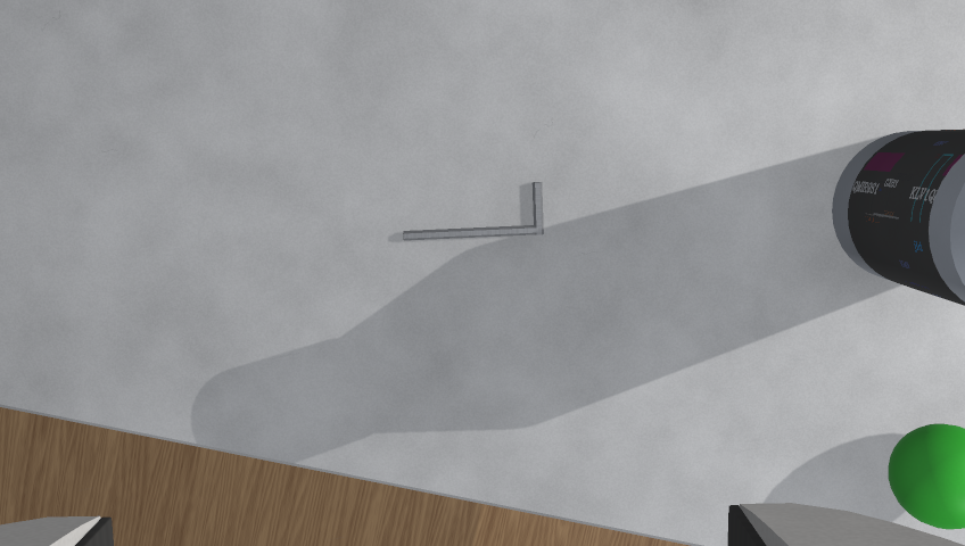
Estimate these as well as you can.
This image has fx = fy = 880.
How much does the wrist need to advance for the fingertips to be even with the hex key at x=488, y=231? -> 8.2 inches
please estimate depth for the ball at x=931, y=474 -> 12.9 inches
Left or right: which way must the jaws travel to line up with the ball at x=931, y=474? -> right
